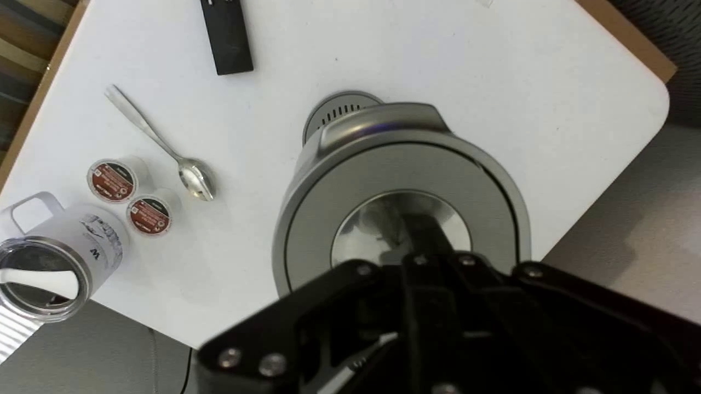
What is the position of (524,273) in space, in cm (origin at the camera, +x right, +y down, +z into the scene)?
(5.2, 2.2, 12.0)

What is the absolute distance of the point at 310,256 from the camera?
6.99 inches

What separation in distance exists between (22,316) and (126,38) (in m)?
0.296

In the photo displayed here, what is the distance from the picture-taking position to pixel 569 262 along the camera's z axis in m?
0.718

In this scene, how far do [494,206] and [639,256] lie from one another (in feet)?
2.078

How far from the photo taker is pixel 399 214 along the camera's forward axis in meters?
0.170

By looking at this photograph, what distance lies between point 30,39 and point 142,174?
0.207m

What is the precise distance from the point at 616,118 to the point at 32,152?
26.34 inches

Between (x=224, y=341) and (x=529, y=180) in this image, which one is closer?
(x=224, y=341)

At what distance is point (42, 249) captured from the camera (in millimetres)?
377

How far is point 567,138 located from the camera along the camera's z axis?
47.8cm

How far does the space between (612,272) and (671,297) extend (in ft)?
0.278

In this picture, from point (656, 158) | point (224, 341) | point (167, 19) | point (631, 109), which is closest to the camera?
point (224, 341)

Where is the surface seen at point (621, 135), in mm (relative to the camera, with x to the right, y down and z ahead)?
(323, -76, 481)

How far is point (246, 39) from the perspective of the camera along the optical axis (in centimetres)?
40.9

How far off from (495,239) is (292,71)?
32.5cm

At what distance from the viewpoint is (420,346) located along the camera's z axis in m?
0.081

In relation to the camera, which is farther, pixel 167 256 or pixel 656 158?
pixel 656 158

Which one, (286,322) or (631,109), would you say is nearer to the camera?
(286,322)

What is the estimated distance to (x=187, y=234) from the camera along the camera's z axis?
19.22 inches

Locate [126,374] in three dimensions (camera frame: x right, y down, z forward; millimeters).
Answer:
(-485, 378, 868)

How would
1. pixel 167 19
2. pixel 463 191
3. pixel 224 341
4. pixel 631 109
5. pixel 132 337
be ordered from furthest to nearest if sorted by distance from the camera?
1. pixel 132 337
2. pixel 631 109
3. pixel 167 19
4. pixel 463 191
5. pixel 224 341

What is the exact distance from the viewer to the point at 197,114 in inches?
17.36
